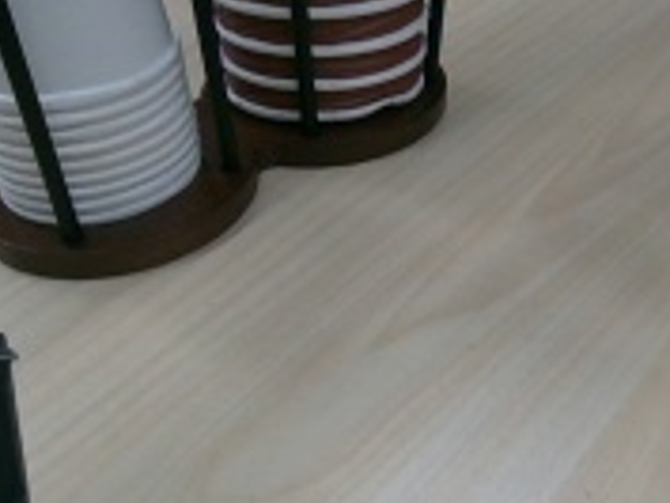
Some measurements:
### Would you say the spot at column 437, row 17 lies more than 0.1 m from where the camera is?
yep

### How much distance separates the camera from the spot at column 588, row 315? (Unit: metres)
about 0.251 m

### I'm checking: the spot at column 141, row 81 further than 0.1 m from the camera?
yep

